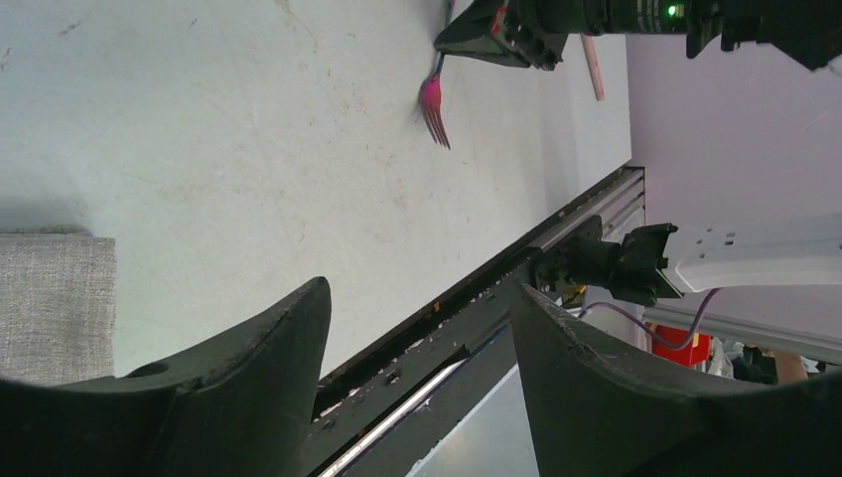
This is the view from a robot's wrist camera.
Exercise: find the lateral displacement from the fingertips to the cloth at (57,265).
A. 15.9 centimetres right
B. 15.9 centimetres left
B. 15.9 centimetres left

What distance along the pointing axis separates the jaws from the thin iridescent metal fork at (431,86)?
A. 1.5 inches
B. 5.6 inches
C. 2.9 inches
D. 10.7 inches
D. 10.7 inches

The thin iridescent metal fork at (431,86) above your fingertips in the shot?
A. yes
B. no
A. yes

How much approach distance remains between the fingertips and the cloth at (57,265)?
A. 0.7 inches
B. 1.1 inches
B. 1.1 inches

